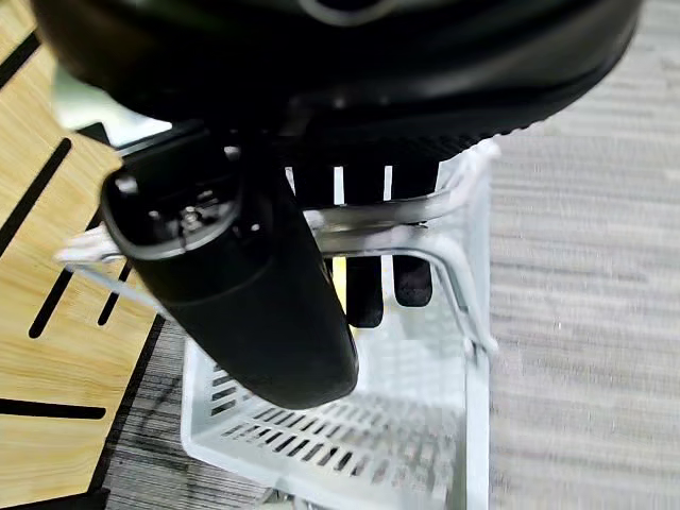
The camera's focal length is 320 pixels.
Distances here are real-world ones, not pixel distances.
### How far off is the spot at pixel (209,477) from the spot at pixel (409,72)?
65.0 cm

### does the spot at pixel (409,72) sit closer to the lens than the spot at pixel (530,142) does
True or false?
true

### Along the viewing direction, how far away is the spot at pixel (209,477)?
52.6 cm

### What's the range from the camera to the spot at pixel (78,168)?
42.0 cm

